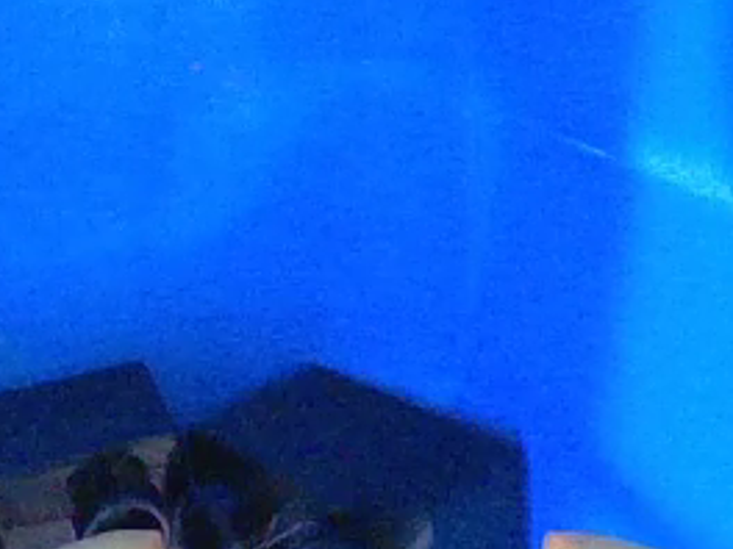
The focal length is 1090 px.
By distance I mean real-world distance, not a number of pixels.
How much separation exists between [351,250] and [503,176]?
21mm

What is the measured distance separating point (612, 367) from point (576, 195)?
1.9 cm

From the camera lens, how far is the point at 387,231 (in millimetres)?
136

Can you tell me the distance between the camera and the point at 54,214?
120 mm

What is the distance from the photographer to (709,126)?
0.102m

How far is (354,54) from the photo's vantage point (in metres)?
0.127

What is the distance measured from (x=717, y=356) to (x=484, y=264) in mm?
40

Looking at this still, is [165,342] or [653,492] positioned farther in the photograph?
[165,342]

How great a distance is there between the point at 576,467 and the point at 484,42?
51 mm

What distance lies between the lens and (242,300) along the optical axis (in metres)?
0.132

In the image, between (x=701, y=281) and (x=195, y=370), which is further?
(x=195, y=370)

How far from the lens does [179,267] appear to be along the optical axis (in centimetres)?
12.8

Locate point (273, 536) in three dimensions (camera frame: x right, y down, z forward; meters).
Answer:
(-0.009, 0.026, 0.109)

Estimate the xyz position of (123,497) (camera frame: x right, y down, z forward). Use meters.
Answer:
(-0.024, 0.022, 0.110)

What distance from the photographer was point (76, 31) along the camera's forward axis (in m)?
0.115

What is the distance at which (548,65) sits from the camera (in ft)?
0.403

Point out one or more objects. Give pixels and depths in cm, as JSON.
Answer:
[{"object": "little black studded cube", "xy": [403, 481], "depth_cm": 11.0}]

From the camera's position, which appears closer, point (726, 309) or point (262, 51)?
point (726, 309)
